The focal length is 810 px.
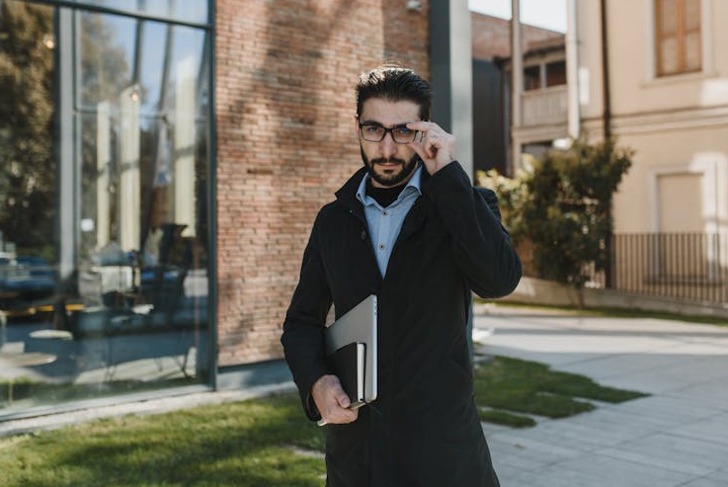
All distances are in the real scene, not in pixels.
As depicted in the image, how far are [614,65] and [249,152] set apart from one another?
14.6 metres

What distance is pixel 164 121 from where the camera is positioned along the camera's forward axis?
9.10m

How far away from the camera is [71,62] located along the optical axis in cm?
974

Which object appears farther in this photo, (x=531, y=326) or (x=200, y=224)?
(x=531, y=326)

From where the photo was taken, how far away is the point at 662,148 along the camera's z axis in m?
19.7

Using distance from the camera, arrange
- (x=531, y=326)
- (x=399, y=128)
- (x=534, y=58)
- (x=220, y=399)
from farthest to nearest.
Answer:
(x=534, y=58) → (x=531, y=326) → (x=220, y=399) → (x=399, y=128)

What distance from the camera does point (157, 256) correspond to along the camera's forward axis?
8895mm

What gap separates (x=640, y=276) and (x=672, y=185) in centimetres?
234

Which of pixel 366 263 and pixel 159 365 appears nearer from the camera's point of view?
pixel 366 263

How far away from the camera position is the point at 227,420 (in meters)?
7.39

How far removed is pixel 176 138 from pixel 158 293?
172 centimetres

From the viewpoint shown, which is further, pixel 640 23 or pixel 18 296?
pixel 640 23

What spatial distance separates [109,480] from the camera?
5.50 meters

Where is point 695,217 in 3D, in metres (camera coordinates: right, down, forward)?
(7.69, -0.60, 18.86)

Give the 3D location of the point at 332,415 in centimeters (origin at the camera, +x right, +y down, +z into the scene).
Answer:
(-8, 45, 213)

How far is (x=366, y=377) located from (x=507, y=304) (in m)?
18.6

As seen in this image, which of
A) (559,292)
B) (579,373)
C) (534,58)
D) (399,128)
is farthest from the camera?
(534,58)

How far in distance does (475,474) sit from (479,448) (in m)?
0.07

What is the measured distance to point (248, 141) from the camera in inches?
354

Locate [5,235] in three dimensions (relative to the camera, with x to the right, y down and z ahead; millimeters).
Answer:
(-4713, -104, 10712)

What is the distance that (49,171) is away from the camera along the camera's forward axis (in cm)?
1035

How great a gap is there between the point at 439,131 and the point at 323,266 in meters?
0.61

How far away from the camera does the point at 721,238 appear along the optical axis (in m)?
18.0
